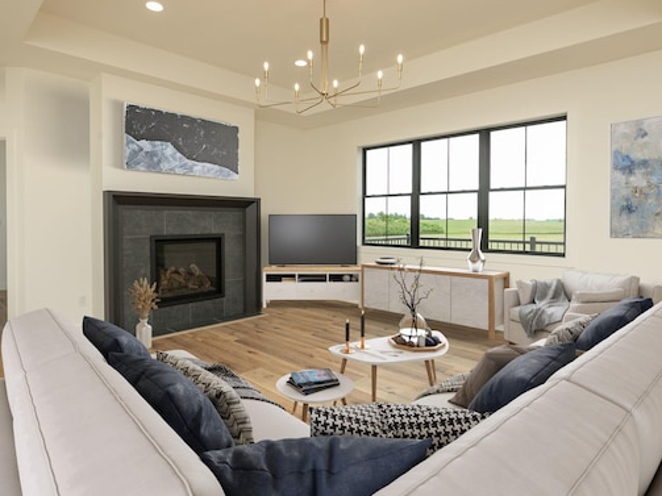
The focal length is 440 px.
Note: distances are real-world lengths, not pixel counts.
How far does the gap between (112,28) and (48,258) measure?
235 cm

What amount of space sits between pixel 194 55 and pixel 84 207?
2012mm

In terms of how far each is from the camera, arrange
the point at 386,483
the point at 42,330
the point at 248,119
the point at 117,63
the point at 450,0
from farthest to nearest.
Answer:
1. the point at 248,119
2. the point at 117,63
3. the point at 450,0
4. the point at 42,330
5. the point at 386,483

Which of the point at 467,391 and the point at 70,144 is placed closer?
the point at 467,391

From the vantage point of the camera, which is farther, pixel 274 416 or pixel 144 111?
pixel 144 111

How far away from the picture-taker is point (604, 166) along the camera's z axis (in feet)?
13.6

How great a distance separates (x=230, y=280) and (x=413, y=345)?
3.41 m

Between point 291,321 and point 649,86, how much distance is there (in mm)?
4178

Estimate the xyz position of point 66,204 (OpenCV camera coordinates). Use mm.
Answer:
(-2801, -458, 4581)

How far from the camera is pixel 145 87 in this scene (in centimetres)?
466

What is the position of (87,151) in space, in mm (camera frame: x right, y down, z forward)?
(-2674, -1051, 4765)

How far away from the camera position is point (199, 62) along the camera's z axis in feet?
15.9

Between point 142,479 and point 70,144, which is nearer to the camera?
point 142,479

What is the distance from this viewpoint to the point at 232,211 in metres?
5.58

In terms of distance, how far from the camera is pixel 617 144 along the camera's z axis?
4066 mm

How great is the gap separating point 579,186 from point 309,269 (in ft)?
10.5

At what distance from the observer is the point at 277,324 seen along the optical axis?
17.0 ft

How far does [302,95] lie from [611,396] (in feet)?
18.4

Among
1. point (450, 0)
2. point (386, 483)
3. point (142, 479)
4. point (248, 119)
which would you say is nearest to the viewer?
point (142, 479)

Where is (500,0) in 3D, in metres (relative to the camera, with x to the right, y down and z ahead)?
(1.33, -1.95, 3.56)

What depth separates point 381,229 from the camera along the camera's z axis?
6.22 m

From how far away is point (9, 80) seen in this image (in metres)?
4.20

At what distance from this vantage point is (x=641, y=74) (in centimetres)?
395
